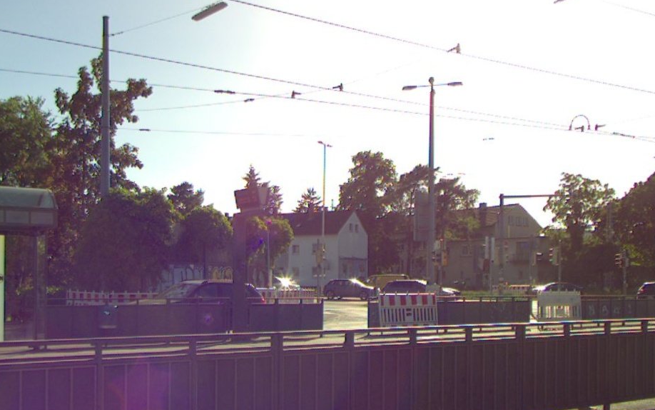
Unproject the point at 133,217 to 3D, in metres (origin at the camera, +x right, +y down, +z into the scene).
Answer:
(-6.84, 0.39, 24.03)

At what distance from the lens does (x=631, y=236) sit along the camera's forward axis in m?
78.4

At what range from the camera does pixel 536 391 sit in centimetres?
723

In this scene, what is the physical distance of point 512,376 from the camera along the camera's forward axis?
701 cm

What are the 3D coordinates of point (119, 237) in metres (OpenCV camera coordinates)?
(-7.28, 1.05, 23.77)

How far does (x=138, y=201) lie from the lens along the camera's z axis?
79.2 ft

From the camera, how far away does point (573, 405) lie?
7.93 metres

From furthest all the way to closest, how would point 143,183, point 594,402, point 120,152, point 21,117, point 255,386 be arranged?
point 21,117
point 120,152
point 143,183
point 594,402
point 255,386

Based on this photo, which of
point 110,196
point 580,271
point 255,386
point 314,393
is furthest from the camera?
point 580,271

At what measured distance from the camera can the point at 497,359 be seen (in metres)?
6.86

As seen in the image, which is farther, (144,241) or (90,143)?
(90,143)

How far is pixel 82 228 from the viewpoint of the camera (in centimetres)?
2415

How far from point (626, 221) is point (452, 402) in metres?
79.0

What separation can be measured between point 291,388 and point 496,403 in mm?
2469

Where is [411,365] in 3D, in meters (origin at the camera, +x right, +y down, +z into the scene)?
(0.71, 1.34, 6.13)

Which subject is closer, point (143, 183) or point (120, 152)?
point (143, 183)

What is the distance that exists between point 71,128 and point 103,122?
4.13 meters

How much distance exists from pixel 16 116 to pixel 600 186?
63.7 metres

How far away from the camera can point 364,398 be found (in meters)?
5.78

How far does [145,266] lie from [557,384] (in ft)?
65.3

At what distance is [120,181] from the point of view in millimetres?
28554

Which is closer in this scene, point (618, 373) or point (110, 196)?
point (618, 373)

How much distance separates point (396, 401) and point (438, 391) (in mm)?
551
